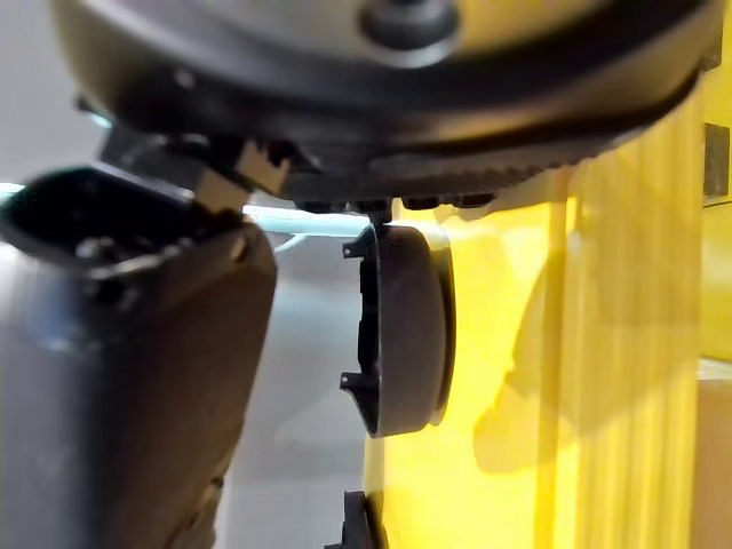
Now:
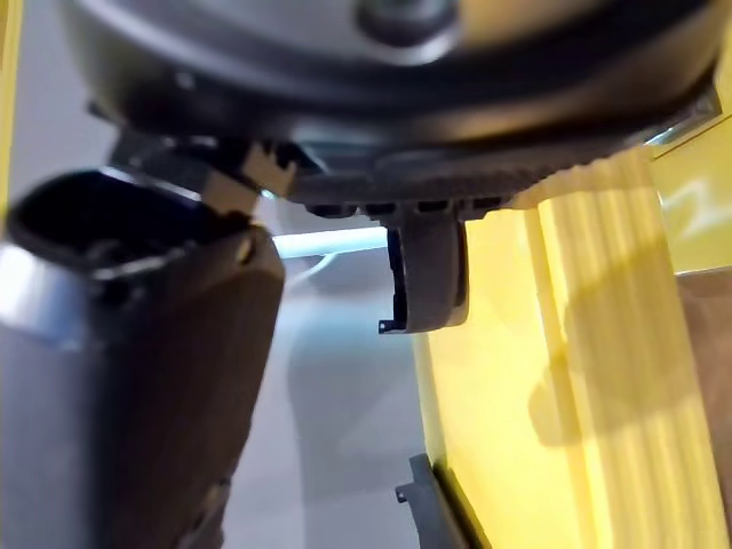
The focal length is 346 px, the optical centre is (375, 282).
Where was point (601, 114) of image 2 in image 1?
on the gripper
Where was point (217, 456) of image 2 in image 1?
on the gripper
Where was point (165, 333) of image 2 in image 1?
on the gripper
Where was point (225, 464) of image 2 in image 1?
on the gripper
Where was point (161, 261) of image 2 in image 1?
on the gripper
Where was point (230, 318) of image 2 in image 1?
on the gripper
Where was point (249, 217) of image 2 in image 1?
on the gripper
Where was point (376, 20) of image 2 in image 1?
on the gripper
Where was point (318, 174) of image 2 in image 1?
on the gripper
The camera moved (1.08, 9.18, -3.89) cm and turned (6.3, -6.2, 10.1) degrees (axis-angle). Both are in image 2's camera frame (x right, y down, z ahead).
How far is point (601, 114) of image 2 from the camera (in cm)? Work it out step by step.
Same point in image 1: it moves with the camera, so can't triangulate
Depth by eye ≈ 5.1 cm
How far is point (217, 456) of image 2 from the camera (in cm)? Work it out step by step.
Same point in image 1: it moves with the camera, so can't triangulate
Depth by eye ≈ 6.7 cm
